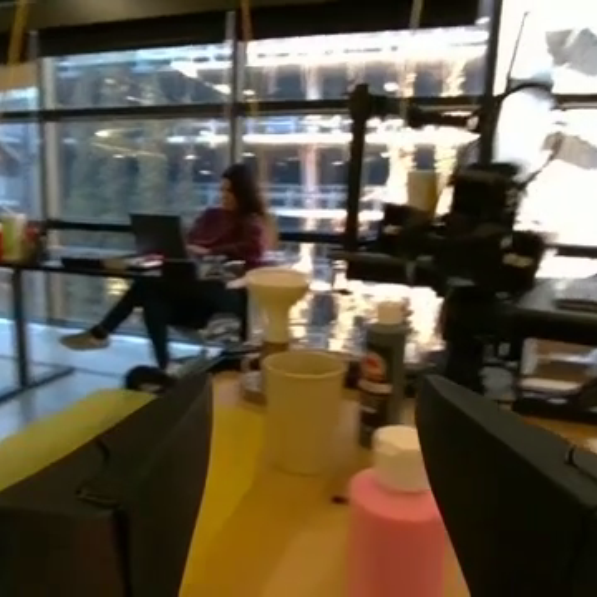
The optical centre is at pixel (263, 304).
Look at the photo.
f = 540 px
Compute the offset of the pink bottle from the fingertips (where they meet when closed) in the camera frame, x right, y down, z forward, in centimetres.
(5.0, 8.7, 13.1)
